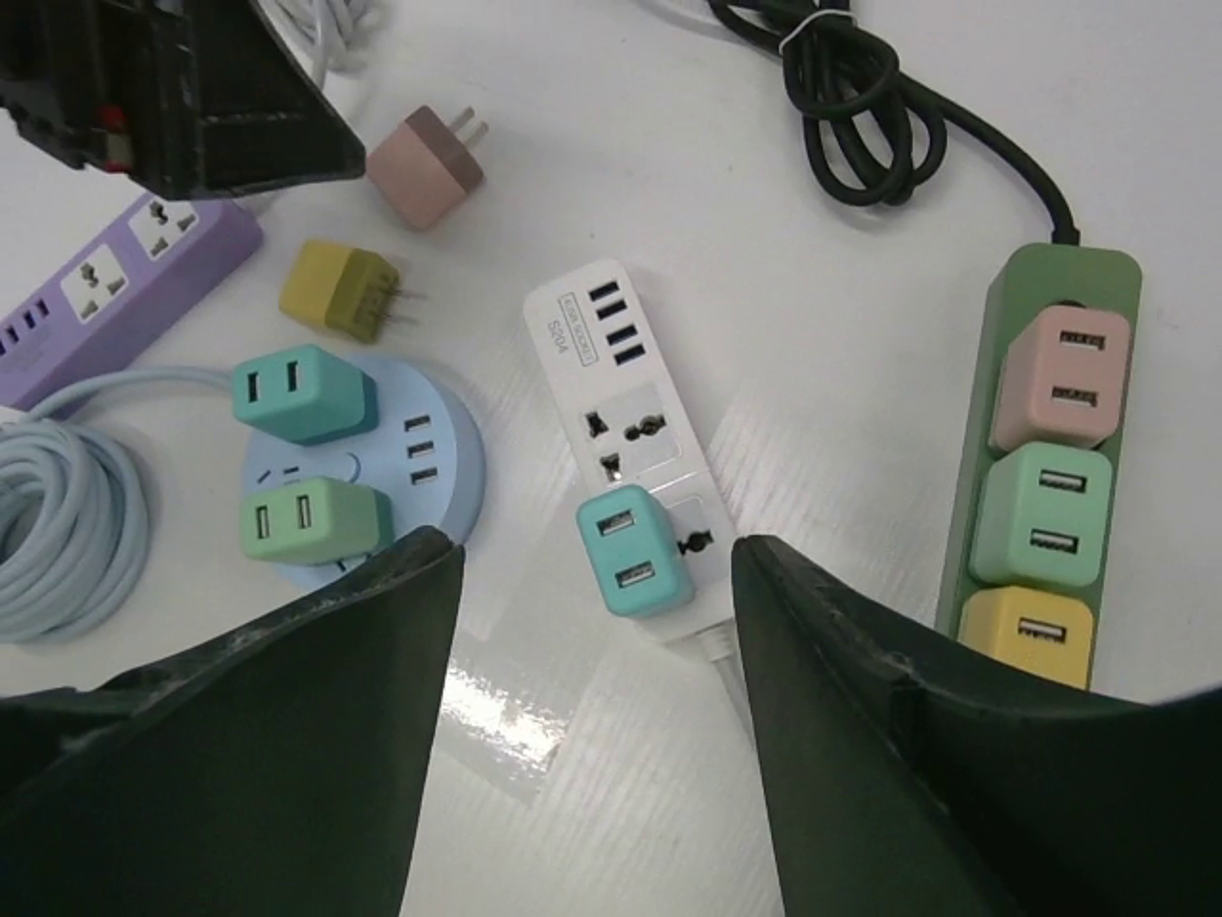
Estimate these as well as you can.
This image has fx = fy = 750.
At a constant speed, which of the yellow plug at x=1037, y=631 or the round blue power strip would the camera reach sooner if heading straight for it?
the yellow plug
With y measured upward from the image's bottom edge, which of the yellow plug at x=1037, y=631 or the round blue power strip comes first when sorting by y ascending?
the yellow plug
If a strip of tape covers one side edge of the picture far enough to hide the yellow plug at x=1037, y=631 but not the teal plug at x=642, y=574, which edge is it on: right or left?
right
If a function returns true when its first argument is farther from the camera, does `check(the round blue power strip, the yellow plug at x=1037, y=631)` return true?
yes
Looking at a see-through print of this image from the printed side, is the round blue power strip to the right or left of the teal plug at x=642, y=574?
left
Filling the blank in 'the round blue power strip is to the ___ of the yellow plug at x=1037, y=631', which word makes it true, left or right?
left
